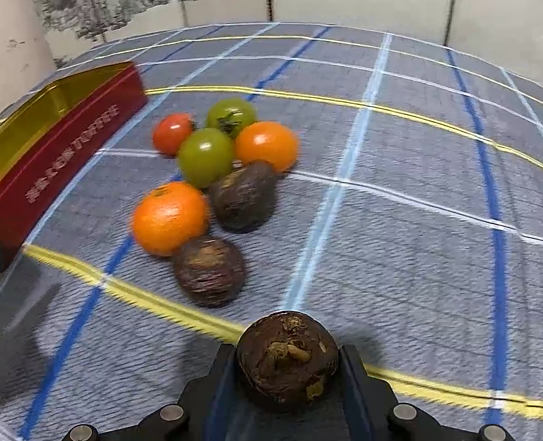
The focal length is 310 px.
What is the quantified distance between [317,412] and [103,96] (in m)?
0.29

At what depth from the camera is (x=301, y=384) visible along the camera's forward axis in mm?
93

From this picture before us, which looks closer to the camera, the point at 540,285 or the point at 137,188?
the point at 540,285

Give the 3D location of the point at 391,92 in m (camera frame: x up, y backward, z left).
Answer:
(0.132, -0.277, -0.116)

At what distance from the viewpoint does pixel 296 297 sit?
0.14m

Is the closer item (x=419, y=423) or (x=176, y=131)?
(x=419, y=423)

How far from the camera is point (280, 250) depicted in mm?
158

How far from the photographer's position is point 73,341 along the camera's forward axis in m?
0.13

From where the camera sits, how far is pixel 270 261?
0.507 ft

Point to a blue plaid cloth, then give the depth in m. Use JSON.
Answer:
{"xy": [441, 244], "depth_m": 0.153}

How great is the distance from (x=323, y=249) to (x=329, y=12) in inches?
33.40

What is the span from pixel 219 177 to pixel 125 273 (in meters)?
0.08

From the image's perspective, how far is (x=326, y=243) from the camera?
0.16 m

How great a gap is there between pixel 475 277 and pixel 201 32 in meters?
0.60

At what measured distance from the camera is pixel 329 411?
0.10 metres

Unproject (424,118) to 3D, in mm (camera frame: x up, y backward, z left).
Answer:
(95, -242, -131)

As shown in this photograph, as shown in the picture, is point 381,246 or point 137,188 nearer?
point 381,246

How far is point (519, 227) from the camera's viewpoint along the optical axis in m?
0.16
